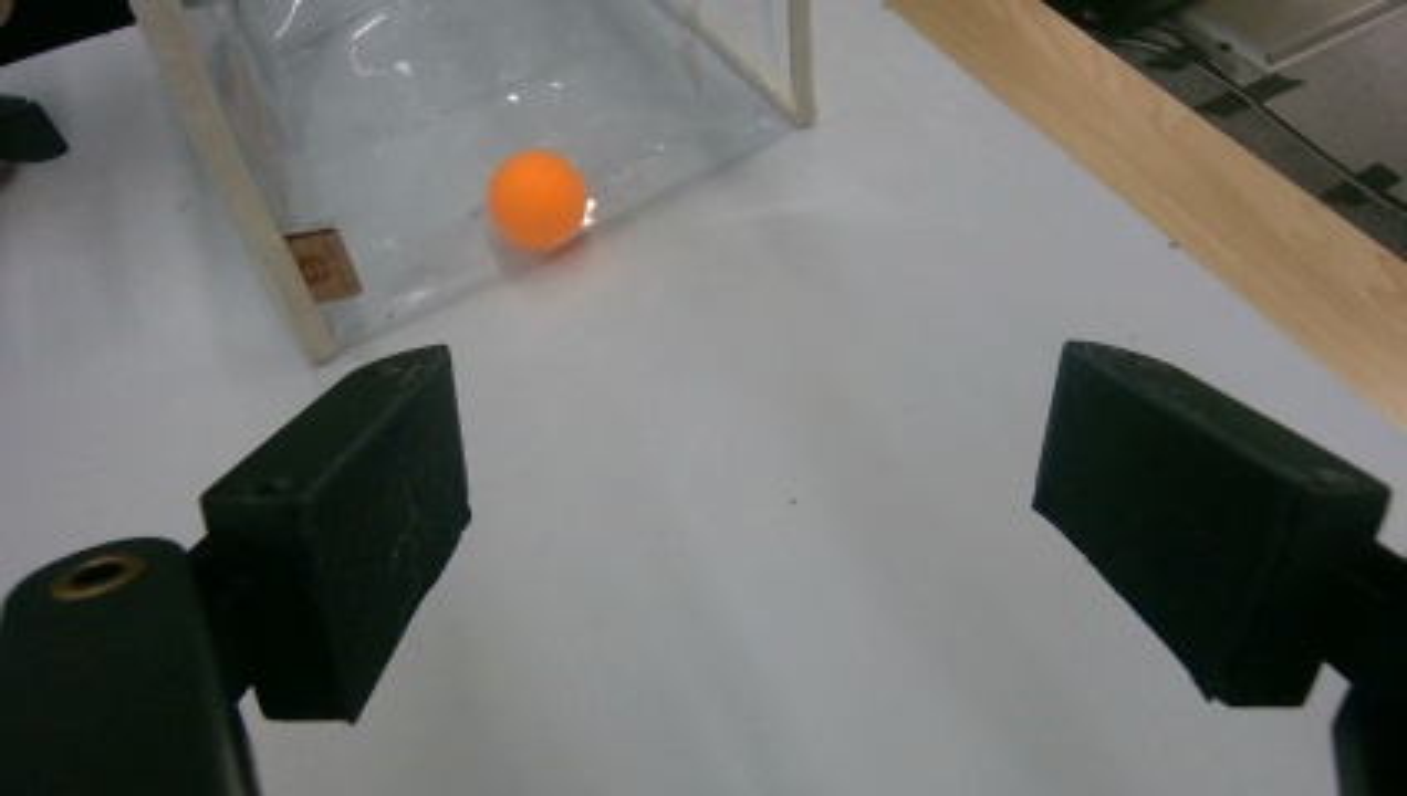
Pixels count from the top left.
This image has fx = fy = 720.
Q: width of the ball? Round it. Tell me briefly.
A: Something like 4 cm.
